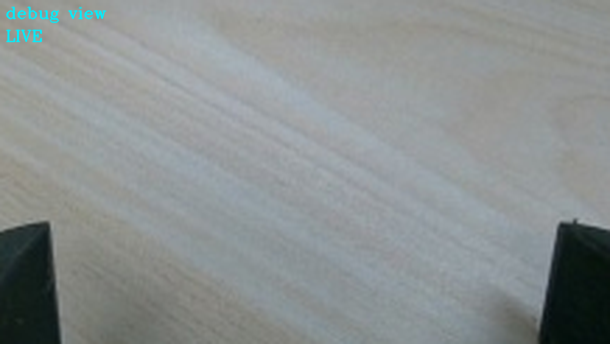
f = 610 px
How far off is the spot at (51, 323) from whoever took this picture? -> 8.2 cm, roughly.
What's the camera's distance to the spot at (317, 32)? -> Maybe 14.1 cm.
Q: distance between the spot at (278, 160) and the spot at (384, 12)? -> Around 4.7 cm.
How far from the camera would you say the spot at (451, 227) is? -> Estimated at 11.6 cm.
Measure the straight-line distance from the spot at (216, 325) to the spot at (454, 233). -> Straight line: 4.7 cm.
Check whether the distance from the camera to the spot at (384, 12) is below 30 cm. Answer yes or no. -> yes
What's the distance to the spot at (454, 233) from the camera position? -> About 11.5 cm.
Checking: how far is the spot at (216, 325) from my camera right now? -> Looks like 10.5 cm.
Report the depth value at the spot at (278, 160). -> Approximately 12.3 cm.
